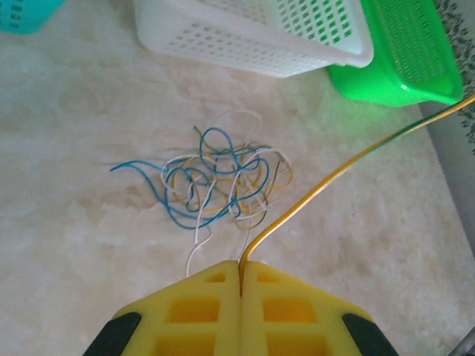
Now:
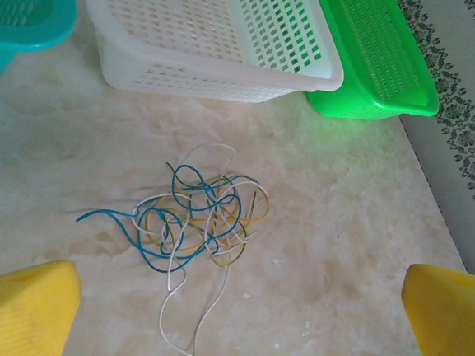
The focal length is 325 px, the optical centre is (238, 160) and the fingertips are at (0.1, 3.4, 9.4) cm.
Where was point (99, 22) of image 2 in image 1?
out of view
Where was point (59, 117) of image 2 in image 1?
[95, 72]
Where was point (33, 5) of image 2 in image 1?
out of view
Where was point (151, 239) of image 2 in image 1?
[178, 198]
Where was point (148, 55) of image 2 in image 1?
[191, 10]
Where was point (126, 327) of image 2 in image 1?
[151, 277]
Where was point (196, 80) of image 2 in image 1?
[230, 45]
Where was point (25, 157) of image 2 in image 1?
[62, 108]
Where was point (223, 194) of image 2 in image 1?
[248, 160]
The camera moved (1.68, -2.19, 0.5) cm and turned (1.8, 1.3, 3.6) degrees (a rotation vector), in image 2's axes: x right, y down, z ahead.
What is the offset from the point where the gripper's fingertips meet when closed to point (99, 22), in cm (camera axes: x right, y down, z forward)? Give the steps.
In image 1: out of view, so can't triangulate
Estimated depth ≈ 19.4 cm
Right of the camera = (x − centre x) × depth ÷ focal length = (99 − 238) × 19.4 ÷ 325 = -8.3 cm
Down from the camera = (y − centre y) × depth ÷ focal length = (22 − 160) × 19.4 ÷ 325 = -8.2 cm
From the fingertips = (right, down, depth) − fingertips = (-8.3, -8.2, 19.4) − (0.1, 3.4, 9.4) = (-8.4, -11.6, 10.0) cm
Would closing now pinch that exact spot? no
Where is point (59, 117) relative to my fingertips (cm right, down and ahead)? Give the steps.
In image 1: (95, 72)
Lens distortion: small
With the camera's turn undone = (95, 72) rotated by (-1.8, -1.3, -3.6) degrees = (82, 91)
Parallax in y = 91 − 117 = -26 px
Pixels from centre = 91 − 160 = -69 px
Depth = (focal length × move down − pixels from centre × move ahead) ÷ parallax = (325 × (-2.19) − (-69) × 0.5) ÷ (-26) = (-711.75 − (-34.5)) ÷ (-26) = -677.25 ÷ (-26) = 26.0 cm
Right of the camera = (x − centre x) × depth ÷ focal length = (59 − 238) × 26.0 ÷ 325 = -14.3 cm
Down from the camera = (y − centre y) × depth ÷ focal length = (117 − 160) × 26.0 ÷ 325 = -3.4 cm
From the fingertips = (right, down, depth) − fingertips = (-14.3, -3.4, 26.0) − (0.1, 3.4, 9.4) = (-14.4, -6.8, 16.6) cm
Would closing now pinch that exact spot? no
